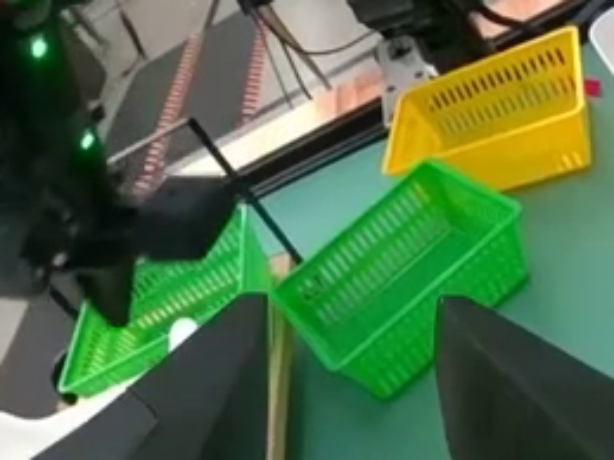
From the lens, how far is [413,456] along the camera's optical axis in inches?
18.33

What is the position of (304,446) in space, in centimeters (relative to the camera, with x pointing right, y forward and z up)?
(-0.2, 51.7, -14.3)

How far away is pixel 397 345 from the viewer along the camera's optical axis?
0.49 meters

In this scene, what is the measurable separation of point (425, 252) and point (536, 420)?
1.695ft

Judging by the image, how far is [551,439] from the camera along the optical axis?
0.07 meters

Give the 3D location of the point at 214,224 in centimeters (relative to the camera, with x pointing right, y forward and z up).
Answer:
(-5.2, 43.0, 0.4)

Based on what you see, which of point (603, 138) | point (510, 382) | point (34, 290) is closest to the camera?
point (510, 382)

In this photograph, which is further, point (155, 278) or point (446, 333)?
point (155, 278)

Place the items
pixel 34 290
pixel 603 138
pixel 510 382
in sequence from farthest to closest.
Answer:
1. pixel 603 138
2. pixel 34 290
3. pixel 510 382

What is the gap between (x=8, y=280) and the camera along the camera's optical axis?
0.39 m

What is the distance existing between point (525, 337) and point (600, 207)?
18.16 inches

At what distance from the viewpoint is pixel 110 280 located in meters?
0.44

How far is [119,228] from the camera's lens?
43.6 cm

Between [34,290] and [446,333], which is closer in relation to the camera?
[446,333]

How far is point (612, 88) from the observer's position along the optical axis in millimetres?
598

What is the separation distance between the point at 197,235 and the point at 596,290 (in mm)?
244

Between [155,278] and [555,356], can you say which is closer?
[555,356]

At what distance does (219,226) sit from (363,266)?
17.6 cm

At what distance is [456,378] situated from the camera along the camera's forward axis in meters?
0.10

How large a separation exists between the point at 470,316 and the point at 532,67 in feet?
1.82

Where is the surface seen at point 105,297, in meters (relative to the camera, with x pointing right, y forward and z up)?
(-0.118, 0.446, -0.039)

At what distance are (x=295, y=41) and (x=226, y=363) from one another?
51.06 inches

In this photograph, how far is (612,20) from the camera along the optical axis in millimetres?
527
